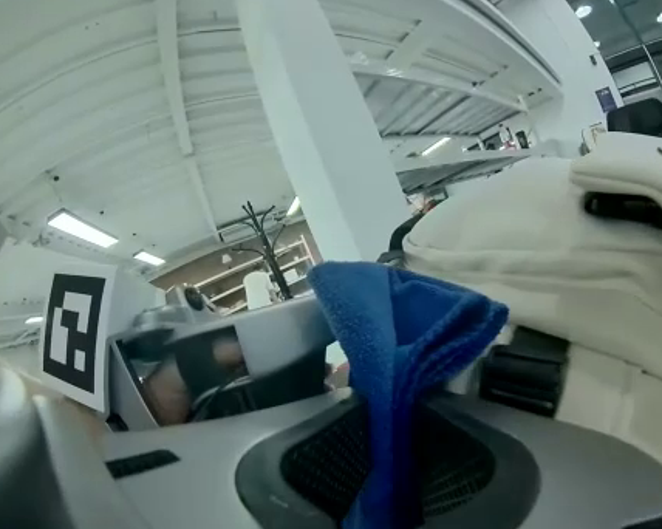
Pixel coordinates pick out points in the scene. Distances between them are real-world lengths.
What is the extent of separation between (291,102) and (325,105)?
0.300 feet

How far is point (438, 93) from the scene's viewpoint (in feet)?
3.35

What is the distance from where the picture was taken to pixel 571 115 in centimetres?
247.9

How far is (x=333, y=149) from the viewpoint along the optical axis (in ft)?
1.85

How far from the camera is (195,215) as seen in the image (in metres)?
3.95

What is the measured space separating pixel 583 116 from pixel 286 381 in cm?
576.3

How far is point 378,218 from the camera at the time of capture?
0.59m

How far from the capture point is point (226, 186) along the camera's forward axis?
3.52 meters

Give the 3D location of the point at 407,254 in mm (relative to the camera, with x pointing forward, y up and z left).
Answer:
(177, 8, -60)

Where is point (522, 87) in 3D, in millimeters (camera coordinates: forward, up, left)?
(2643, 3266, -3122)

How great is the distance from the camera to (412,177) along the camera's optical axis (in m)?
0.97

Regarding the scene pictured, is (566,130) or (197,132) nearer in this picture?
(197,132)

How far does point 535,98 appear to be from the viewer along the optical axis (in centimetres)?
287.7

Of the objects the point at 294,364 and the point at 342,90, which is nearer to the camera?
the point at 294,364

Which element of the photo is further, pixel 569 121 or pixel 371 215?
pixel 569 121

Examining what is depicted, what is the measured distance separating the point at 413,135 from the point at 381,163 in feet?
4.36

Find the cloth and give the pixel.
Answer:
(395, 337)

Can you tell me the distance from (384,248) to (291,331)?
19.94 inches
